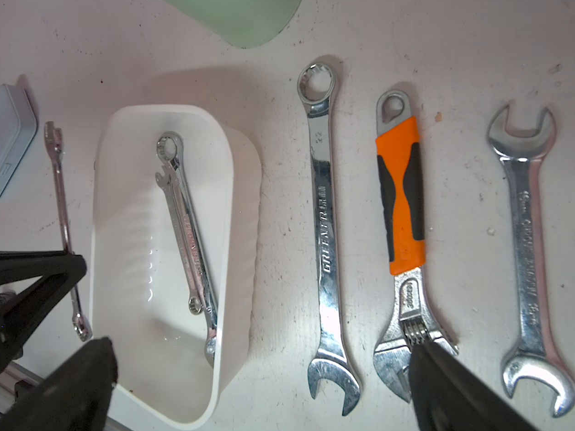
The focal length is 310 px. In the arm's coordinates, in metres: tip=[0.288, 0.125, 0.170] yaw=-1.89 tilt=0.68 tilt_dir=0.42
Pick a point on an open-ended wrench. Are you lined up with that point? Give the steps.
Open-ended wrench: at (330, 364)
Where the gripper would land if it went straight down: (374, 259)
Gap right in the image ≈ -0.034 m
Gap up in the image ≈ -0.082 m
Image right, in the arm's axes = (cos(yaw), sin(yaw)) = (cos(-1.89), sin(-1.89)) = (-0.314, -0.949)
Image up, in the arm's axes = (-sin(yaw), cos(yaw)) = (0.949, -0.314)
Move = gap right · image right + gap up · image up = -0.034 · (-0.314, -0.949) + (-0.082) · (0.949, -0.314) = (-0.067, 0.058) m
New position = tip + move = (0.288, 0.125) + (-0.067, 0.058) = (0.221, 0.183) m
Length of the move = √((-0.067)² + 0.058²) = 0.089 m
Lined up (within 0.02 m)? 0.089 ≥ 0.02, so no
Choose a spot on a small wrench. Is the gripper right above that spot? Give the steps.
Small wrench: at (171, 181)
Where the gripper would land if it went straight down: (374, 259)
Gap right in the image ≈ -0.210 m
Gap up in the image ≈ 0.058 m
Image right, in the arm's axes = (cos(yaw), sin(yaw)) = (cos(-1.89), sin(-1.89)) = (-0.314, -0.949)
Image up, in the arm's axes = (-sin(yaw), cos(yaw)) = (0.949, -0.314)
Move = gap right · image right + gap up · image up = -0.210 · (-0.314, -0.949) + 0.058 · (0.949, -0.314) = (0.121, 0.181) m
New position = tip + move = (0.288, 0.125) + (0.121, 0.181) = (0.409, 0.306) m
Length of the move = √(0.121² + 0.181²) = 0.218 m
Lined up (within 0.02 m)? 0.218 ≥ 0.02, so no
